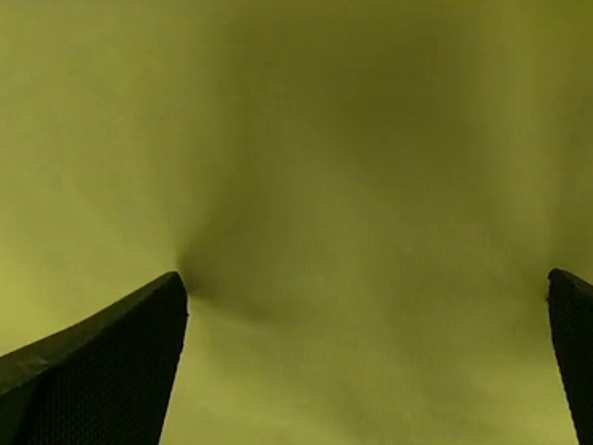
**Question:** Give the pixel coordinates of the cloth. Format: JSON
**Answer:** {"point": [376, 134]}

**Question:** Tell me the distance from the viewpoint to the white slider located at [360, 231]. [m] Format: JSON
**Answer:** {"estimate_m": null}

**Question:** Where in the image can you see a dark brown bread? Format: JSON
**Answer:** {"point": null}

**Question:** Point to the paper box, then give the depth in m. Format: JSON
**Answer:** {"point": null, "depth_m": null}

